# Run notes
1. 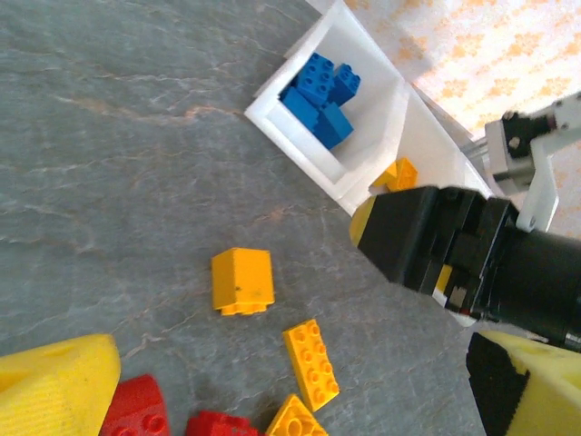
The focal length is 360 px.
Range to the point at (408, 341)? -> 15.4 inches
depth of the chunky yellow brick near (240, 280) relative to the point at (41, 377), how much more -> 6.8 inches
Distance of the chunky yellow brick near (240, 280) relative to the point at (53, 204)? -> 4.9 inches
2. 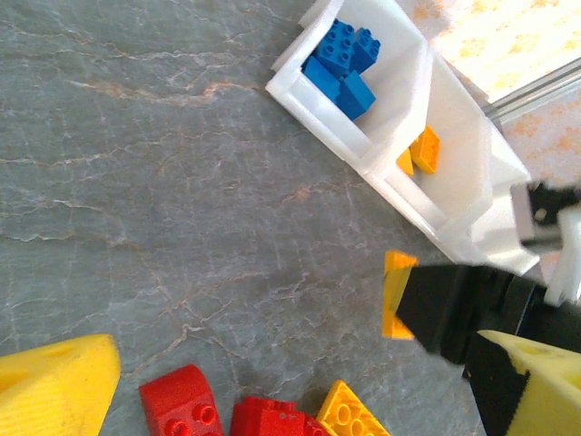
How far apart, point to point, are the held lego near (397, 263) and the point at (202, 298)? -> 5.5 inches
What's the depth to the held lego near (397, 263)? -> 10.4 inches
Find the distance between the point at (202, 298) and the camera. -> 9.1 inches
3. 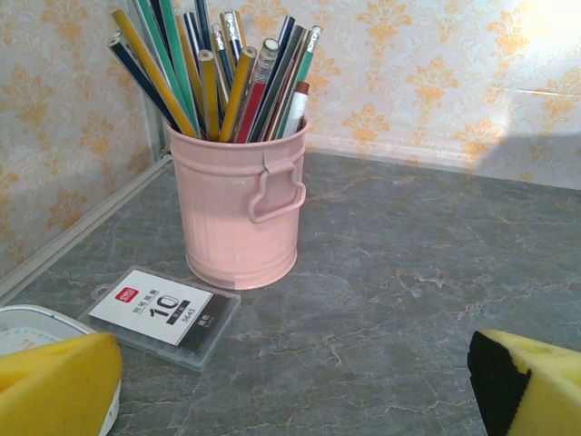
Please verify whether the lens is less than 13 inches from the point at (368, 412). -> Yes
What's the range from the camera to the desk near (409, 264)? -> 11.7 inches
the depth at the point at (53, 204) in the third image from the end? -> 8.4 inches
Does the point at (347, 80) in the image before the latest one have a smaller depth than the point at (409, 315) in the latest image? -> No
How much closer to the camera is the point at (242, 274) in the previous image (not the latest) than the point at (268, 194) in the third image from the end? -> 2.9 inches
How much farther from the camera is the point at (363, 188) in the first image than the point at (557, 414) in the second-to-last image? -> 11.1 inches
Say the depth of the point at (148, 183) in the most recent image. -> 15.5 inches
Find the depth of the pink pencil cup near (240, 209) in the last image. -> 8.9 inches
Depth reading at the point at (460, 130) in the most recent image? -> 17.7 inches
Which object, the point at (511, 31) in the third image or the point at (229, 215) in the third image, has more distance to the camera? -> The point at (511, 31) in the third image
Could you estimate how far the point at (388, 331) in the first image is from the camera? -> 14.8 inches
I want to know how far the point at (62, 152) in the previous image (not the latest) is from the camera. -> 8.0 inches
